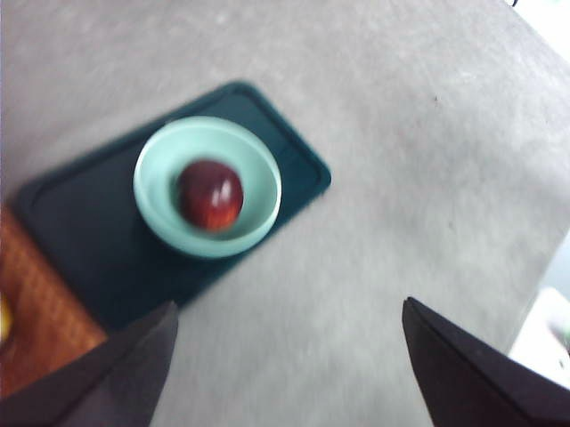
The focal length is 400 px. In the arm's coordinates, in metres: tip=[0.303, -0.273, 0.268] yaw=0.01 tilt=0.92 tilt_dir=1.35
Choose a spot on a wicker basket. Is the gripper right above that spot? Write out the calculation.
Wicker basket: pixel (54, 329)
Going straight down, the gripper lands at: (209, 397)
Gap right in the picture ~ -0.109 m
Gap up in the picture ~ 0.032 m
Picture right, in the arm's axes = (cos(yaw), sin(yaw)) = (cos(0.01), sin(0.01)) = (1.000, 0.010)
Picture up, in the arm's axes = (-sin(yaw), cos(yaw)) = (-0.010, 1.000)
Move = gap right * picture right + gap up * picture up = -0.109 * (1.000, 0.010) + 0.032 * (-0.010, 1.000) = (-0.109, 0.031) m
Target = tip + move = (0.303, -0.273) + (-0.109, 0.031) = (0.194, -0.242) m
Distance to move = sqrt((-0.109)**2 + 0.031**2) = 0.113 m
Lined up (within 0.02 m)? 0.113 >= 0.02, so no
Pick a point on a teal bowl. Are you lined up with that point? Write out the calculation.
Teal bowl: pixel (189, 140)
Going straight down, the gripper lands at: (209, 397)
Gap right in the picture ~ -0.044 m
Gap up in the picture ~ 0.211 m
Picture right, in the arm's axes = (cos(yaw), sin(yaw)) = (cos(0.01), sin(0.01)) = (1.000, 0.010)
Picture up, in the arm's axes = (-sin(yaw), cos(yaw)) = (-0.010, 1.000)
Move = gap right * picture right + gap up * picture up = -0.044 * (1.000, 0.010) + 0.211 * (-0.010, 1.000) = (-0.046, 0.211) m
Target = tip + move = (0.303, -0.273) + (-0.046, 0.211) = (0.257, -0.062) m
Distance to move = sqrt((-0.046)**2 + 0.211**2) = 0.216 m
Lined up (within 0.02 m)? 0.216 >= 0.02, so no
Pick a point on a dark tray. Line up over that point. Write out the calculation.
Dark tray: pixel (77, 211)
Going straight down, the gripper lands at: (209, 397)
Gap right in the picture ~ -0.127 m
Gap up in the picture ~ 0.142 m
Picture right, in the arm's axes = (cos(yaw), sin(yaw)) = (cos(0.01), sin(0.01)) = (1.000, 0.010)
Picture up, in the arm's axes = (-sin(yaw), cos(yaw)) = (-0.010, 1.000)
Move = gap right * picture right + gap up * picture up = -0.127 * (1.000, 0.010) + 0.142 * (-0.010, 1.000) = (-0.128, 0.141) m
Target = tip + move = (0.303, -0.273) + (-0.128, 0.141) = (0.175, -0.132) m
Distance to move = sqrt((-0.128)**2 + 0.141**2) = 0.190 m
Lined up already (within 0.02 m)? 0.190 >= 0.02, so no
